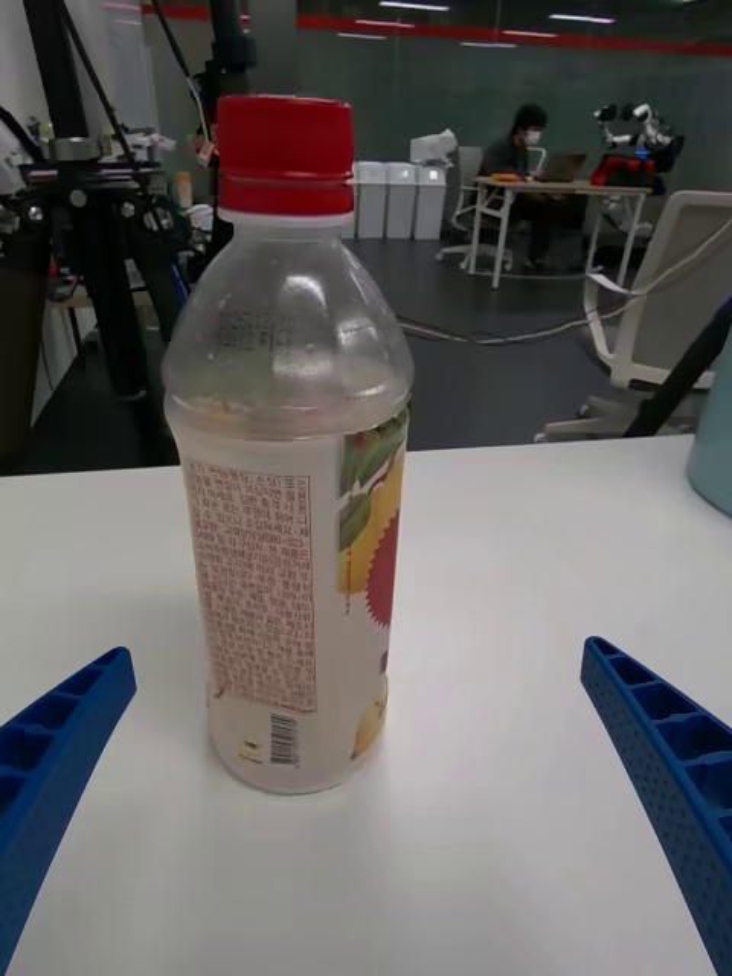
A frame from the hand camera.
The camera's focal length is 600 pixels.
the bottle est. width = 6.0 cm
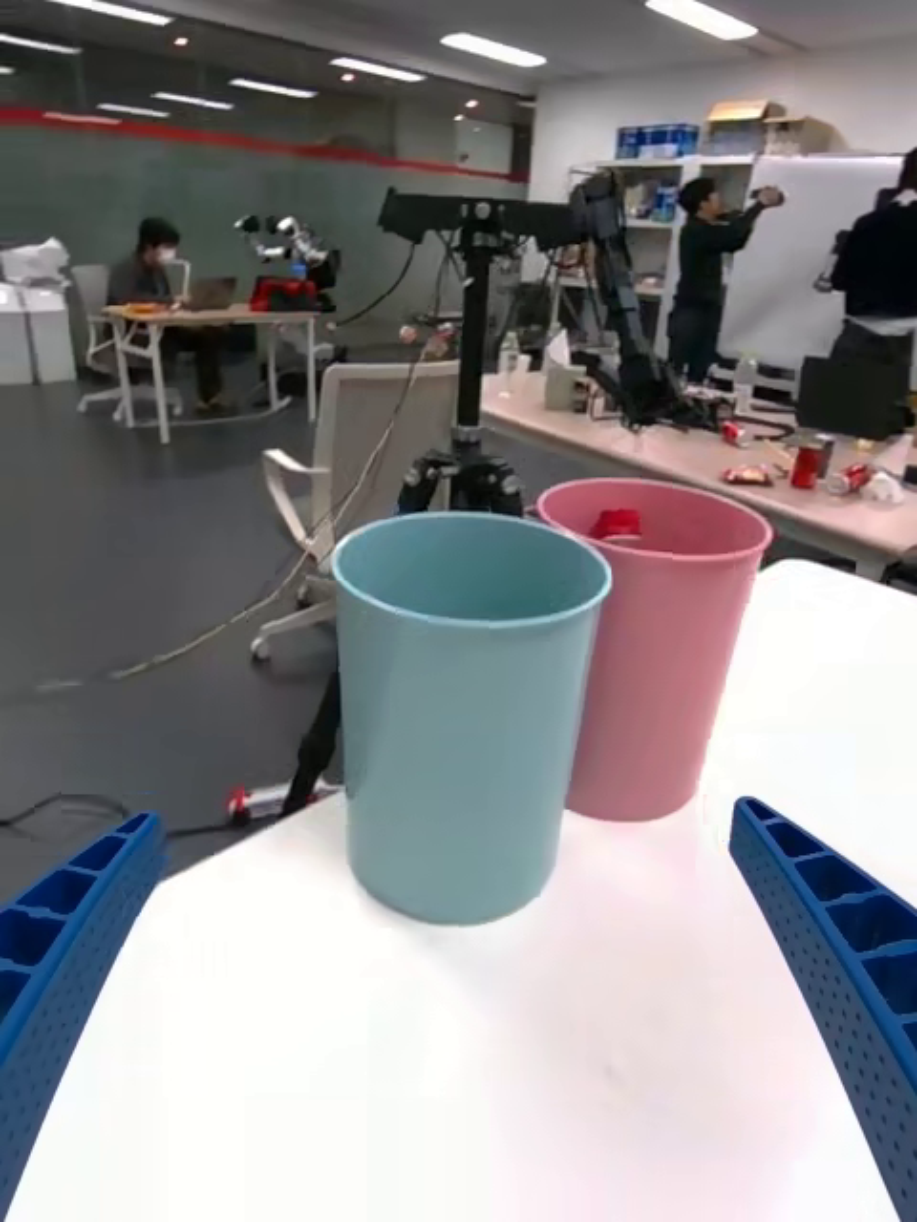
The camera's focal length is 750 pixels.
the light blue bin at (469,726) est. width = 14.6 cm
